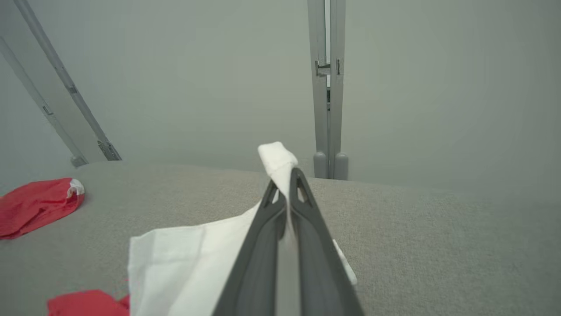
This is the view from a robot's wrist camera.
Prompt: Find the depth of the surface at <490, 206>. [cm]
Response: The camera is separated from the surface at <490, 206> by 28.7 centimetres.

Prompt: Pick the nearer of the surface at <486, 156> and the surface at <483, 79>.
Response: Between the surface at <486, 156> and the surface at <483, 79>, the one that comes first in depth is the surface at <483, 79>.

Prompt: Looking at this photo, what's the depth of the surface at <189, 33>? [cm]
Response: The photo places the surface at <189, 33> at a depth of 57.2 centimetres.

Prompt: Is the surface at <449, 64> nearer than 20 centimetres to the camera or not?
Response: nope

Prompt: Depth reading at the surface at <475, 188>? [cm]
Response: The surface at <475, 188> sits 55.5 centimetres from the camera.

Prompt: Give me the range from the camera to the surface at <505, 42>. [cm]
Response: The estimated depth of the surface at <505, 42> from the camera is 38.2 centimetres.

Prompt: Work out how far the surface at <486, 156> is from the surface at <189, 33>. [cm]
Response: The surface at <486, 156> and the surface at <189, 33> are 81.3 centimetres apart.

